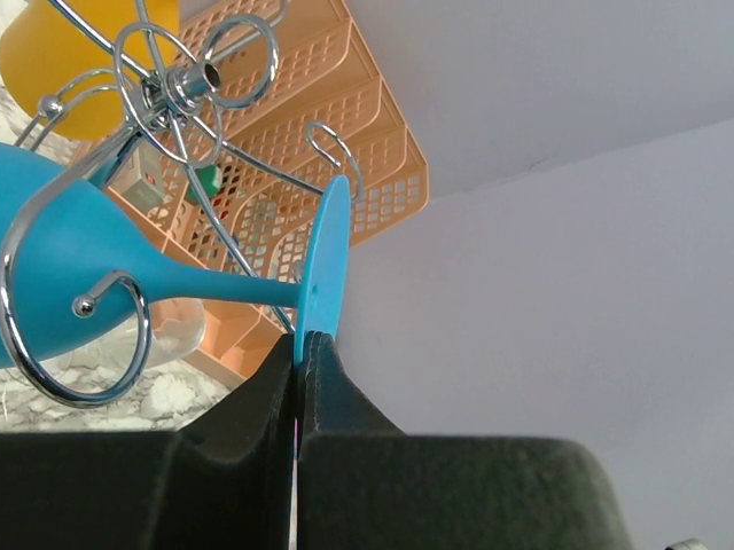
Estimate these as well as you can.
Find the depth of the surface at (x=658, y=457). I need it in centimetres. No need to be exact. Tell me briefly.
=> The camera is separated from the surface at (x=658, y=457) by 71 centimetres.
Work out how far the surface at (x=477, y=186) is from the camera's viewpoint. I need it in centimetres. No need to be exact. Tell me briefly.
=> Measured from the camera, the surface at (x=477, y=186) is 96 centimetres away.
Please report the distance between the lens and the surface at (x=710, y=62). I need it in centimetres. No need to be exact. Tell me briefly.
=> Looking through the camera, the surface at (x=710, y=62) is about 69 centimetres away.
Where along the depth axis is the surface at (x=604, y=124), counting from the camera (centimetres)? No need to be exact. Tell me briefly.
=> The distance between the lens and the surface at (x=604, y=124) is 80 centimetres.
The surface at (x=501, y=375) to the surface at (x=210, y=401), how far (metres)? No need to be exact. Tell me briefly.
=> Between the surface at (x=501, y=375) and the surface at (x=210, y=401), the distance is 0.47 metres.
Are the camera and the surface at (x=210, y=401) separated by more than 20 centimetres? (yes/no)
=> yes
